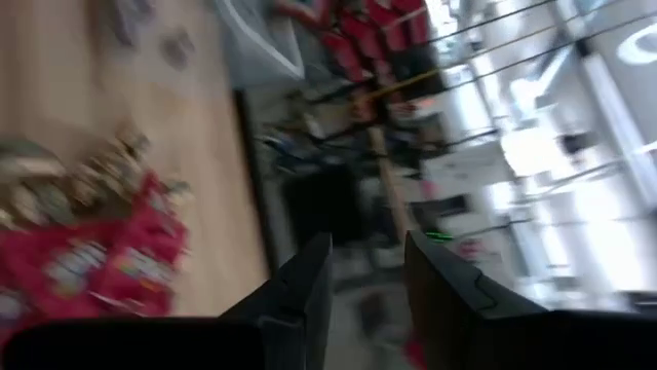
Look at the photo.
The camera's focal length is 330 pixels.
Report the depth value at the spot at (51, 256). I need it in m. Digits only.
Answer:
0.20
Compute the norm of the vector from the spot at (51, 256) to the spot at (316, 112). I need it in m. Digits only.
Answer:
3.65
Is the separation between the spot at (631, 202) and the camera under 2.3 metres? (yes/no)
Answer:
No
So how far is the spot at (631, 202) from the spot at (575, 266)? I need it in m. Digits only.
Answer:
0.83
Q: distance between the spot at (630, 214) and the spot at (20, 30)? I need it in m. Digits only.
Answer:
4.46
Compare the depth of the spot at (20, 30) and the spot at (631, 123); which is closer to the camera?
Answer:
spot at (20, 30)
Range to the spot at (316, 112)? I need it in m. Digits only.
Answer:
3.75
Checking: how far is the spot at (630, 214) from my camera right now? I need it in m. Digits only.
Answer:
3.30
